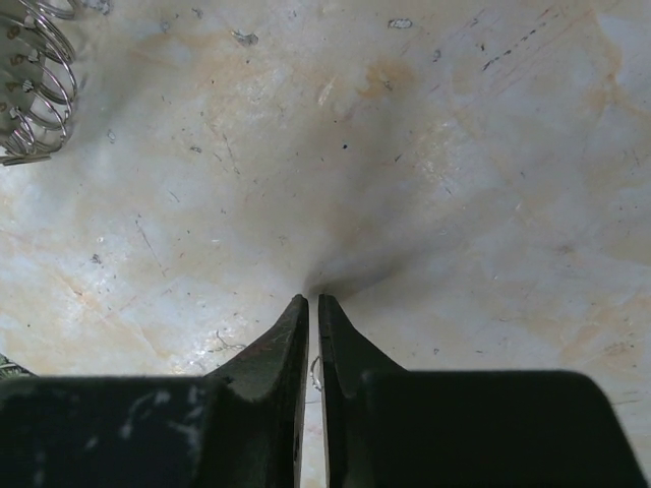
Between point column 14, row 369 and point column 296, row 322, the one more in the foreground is point column 296, row 322.
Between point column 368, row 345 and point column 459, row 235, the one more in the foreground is point column 368, row 345.
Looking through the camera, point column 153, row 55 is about 12 cm away.
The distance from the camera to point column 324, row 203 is 13 cm.
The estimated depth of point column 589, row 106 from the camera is 11 cm.
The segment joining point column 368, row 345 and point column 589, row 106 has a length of 9 cm.
